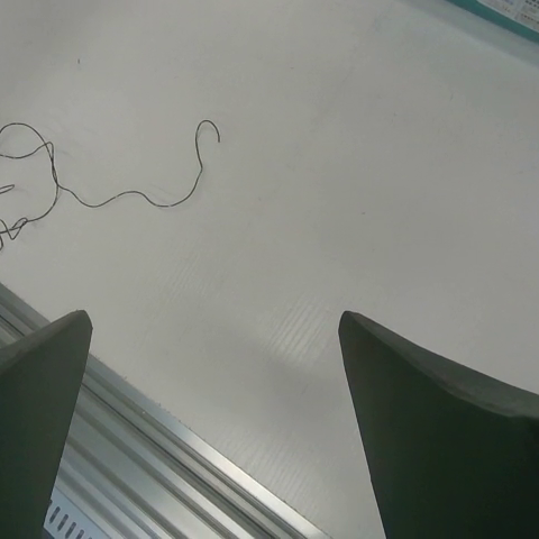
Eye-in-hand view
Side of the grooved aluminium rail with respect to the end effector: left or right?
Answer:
Left
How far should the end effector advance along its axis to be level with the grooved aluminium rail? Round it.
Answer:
About 4 centimeters
